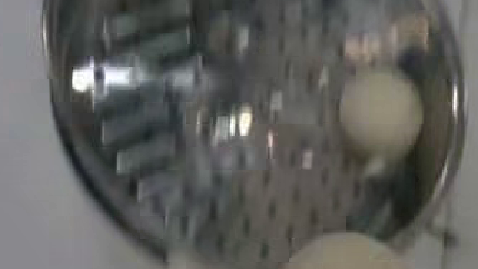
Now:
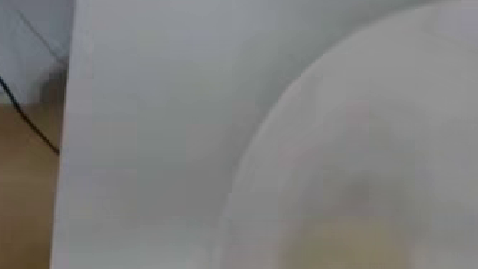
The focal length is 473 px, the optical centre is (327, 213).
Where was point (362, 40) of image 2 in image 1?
out of view
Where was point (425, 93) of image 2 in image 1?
out of view
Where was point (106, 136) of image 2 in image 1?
out of view
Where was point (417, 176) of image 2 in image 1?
out of view
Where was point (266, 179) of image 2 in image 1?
out of view
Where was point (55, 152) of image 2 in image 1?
out of view
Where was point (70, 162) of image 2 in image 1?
out of view
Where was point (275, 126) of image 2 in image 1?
out of view
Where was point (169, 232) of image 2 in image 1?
out of view
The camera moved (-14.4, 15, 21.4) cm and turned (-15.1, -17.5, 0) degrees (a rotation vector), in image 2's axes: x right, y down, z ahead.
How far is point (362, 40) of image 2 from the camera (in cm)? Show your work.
Match in image 1: out of view, so can't triangulate
Estimated depth ≈ 24.6 cm
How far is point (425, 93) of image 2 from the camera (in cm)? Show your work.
Match in image 1: out of view, so can't triangulate
Estimated depth ≈ 27.1 cm
